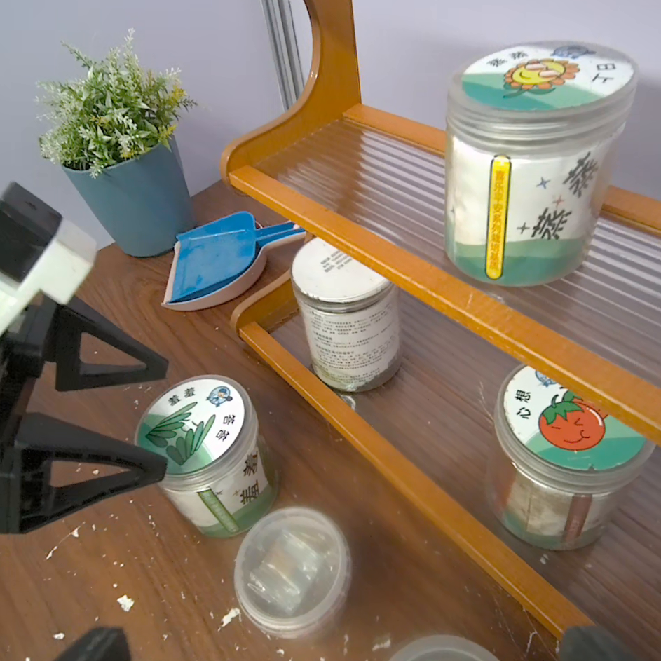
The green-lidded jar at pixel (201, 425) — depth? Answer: 33 centimetres
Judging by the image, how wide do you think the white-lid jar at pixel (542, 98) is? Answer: 8 centimetres
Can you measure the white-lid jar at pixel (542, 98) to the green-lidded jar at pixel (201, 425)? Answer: 26 centimetres
